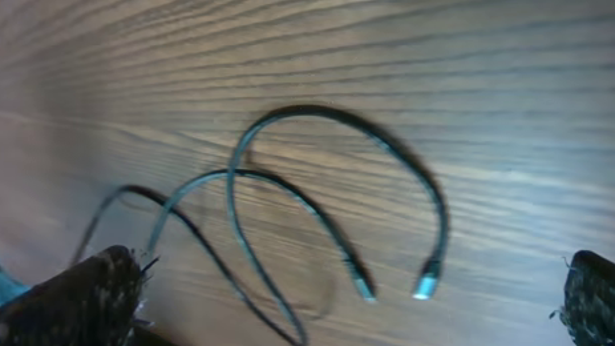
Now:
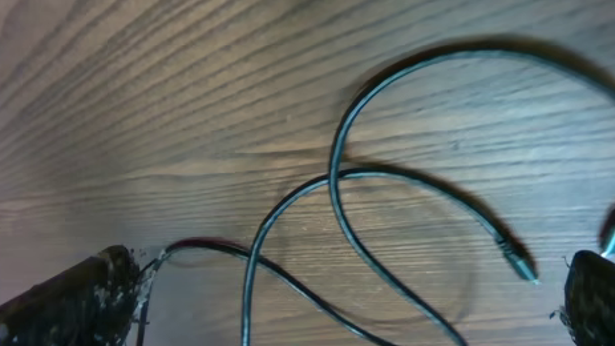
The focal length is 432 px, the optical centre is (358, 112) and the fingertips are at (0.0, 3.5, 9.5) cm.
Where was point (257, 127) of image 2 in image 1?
[193, 118]
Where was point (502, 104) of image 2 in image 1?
[353, 158]
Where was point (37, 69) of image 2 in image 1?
[54, 28]
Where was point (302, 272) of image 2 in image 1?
[213, 239]
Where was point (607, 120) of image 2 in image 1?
[419, 193]
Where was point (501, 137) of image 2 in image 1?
[352, 181]
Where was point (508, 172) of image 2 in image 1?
[356, 208]
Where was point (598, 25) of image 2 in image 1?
[414, 125]
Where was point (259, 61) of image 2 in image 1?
[200, 74]
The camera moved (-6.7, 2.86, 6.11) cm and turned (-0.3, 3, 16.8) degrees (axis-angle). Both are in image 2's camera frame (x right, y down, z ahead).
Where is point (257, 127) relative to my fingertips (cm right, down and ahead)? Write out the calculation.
Same point in image 1: (193, 118)
Lens distortion: small
Corrected for the turn = (193, 118) rotated by (0.3, -3, -16.8) degrees = (176, 168)
Parallax in x = 176 - 257 = -81 px
Pixels from centre = 176 - 358 = -182 px
Depth = (focal length × move right - pixels from centre × move ahead) / parallax = (432 × (-6.7) - (-182) × 6.11) / (-81) = (-2894.4 - (-1112.02)) / (-81) = -1782.38 / (-81) = 22.0 cm
Right of the camera = (x - centre x) × depth / focal length = (257 - 358) × 22.0 / 432 = -5.1 cm
Down from the camera = (y - centre y) × depth / focal length = (127 - 112) × 22.0 / 432 = 0.8 cm
Offset = (right, down, depth) - fingertips = (-5.1, 0.8, 22.0) - (0.0, 3.5, 9.5) = (-5.1, -2.7, 12.5) cm
If I closed now, would that point be between the fingertips? no
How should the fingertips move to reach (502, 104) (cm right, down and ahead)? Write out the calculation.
Same point in image 1: (353, 158)
Lens distortion: small
Corrected for the turn = (353, 158) rotated by (0.3, -3, -16.8) degrees = (344, 159)
Parallax in x = 344 - 502 = -158 px
Pixels from centre = 344 - 358 = -14 px
Depth = (focal length × move right - pixels from centre × move ahead) / parallax = (432 × (-6.7) - (-14) × 6.11) / (-158) = (-2894.4 - (-85.54)) / (-158) = -2808.86 / (-158) = 17.8 cm
Right of the camera = (x - centre x) × depth / focal length = (502 - 358) × 17.8 / 432 = 5.9 cm
Down from the camera = (y - centre y) × depth / focal length = (104 - 112) × 17.8 / 432 = -0.3 cm
Offset = (right, down, depth) - fingertips = (5.9, -0.3, 17.8) - (0.0, 3.5, 9.5) = (5.9, -3.8, 8.3) cm
If I closed now, would that point be between the fingertips? no
